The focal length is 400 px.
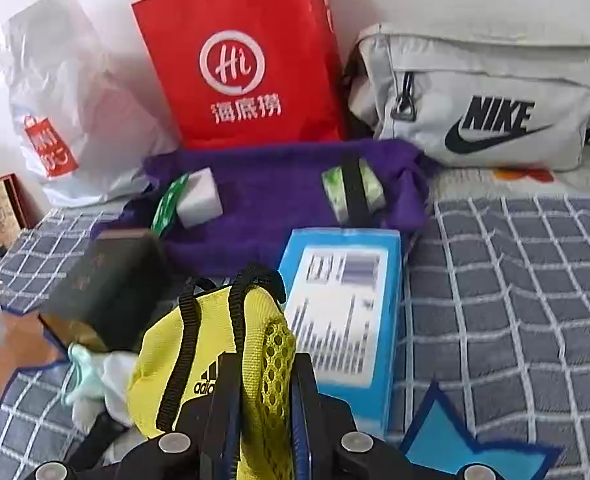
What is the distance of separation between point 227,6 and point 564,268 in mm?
461

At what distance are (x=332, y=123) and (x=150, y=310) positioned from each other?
31.8 centimetres

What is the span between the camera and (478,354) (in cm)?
26.6

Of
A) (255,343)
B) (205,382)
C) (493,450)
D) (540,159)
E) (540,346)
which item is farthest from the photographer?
(540,159)

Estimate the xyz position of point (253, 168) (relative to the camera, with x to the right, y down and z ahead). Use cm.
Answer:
(-5.6, -9.6, 53.3)

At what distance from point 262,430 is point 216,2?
470mm

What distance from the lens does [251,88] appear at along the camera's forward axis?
48.4 cm

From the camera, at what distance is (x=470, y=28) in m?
0.408

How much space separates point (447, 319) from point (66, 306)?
0.318 metres

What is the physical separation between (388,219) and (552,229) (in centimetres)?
18.1

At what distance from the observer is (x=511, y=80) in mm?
396

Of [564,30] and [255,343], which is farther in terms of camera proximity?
[564,30]

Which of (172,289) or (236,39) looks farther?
(236,39)

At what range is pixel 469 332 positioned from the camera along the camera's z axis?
284 mm

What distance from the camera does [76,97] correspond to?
44.1 centimetres

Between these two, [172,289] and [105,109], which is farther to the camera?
[105,109]

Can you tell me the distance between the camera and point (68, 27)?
0.402 metres

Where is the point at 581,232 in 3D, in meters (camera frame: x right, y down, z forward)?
(0.306, -0.013, 0.347)

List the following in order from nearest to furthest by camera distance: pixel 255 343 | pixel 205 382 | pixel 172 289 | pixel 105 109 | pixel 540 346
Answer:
pixel 255 343
pixel 205 382
pixel 540 346
pixel 172 289
pixel 105 109

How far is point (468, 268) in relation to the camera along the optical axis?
0.336 m

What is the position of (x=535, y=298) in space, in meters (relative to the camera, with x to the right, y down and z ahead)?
(0.204, 0.046, 0.292)

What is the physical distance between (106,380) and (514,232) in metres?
0.400

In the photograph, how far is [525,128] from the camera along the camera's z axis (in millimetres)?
411
